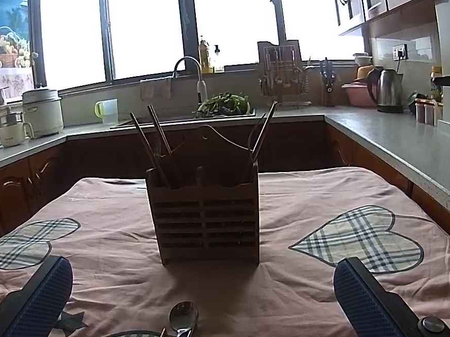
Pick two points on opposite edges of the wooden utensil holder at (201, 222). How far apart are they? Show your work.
Real size: about 14.6 cm
Edge pixels: (152, 217), (259, 213)
Size in pixels = sqrt((259 - 152)^2 + (217 - 213)^2) = 107 px
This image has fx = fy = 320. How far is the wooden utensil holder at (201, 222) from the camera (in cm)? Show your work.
Depth = focal length * real size / size in pixels = 320 * 14.6 / 107 = 43.7 cm
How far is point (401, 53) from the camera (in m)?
1.49
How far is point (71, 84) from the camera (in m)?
2.47
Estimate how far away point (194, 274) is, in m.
0.41
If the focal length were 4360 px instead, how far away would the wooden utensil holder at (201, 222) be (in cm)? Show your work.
Depth = focal length * real size / size in pixels = 4360 * 14.6 / 107 = 594.9 cm
